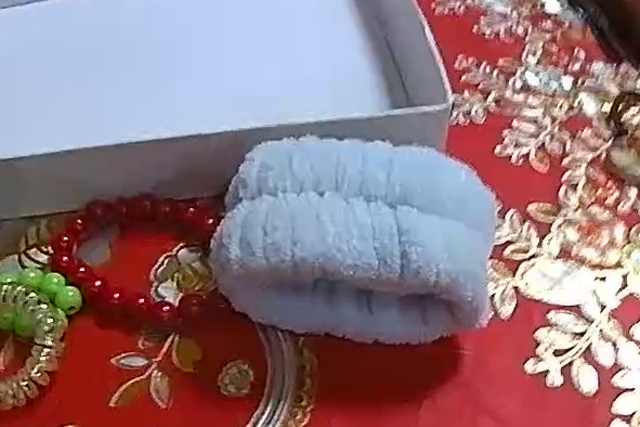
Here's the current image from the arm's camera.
Down or up in the picture: which way must the shallow white box at (122, 65) go to end up at the pale blue fluffy scrunchie? Return JSON.
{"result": "down"}
The pale blue fluffy scrunchie wider than 44 mm? Return JSON.
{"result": true}
does moving the shallow white box at (122, 65) to the pale blue fluffy scrunchie mean bringing it closer to the camera or farther from the camera? Return JSON.
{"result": "closer"}
quick one: does the shallow white box at (122, 65) move right or left to get to the pale blue fluffy scrunchie? Return JSON.
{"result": "right"}
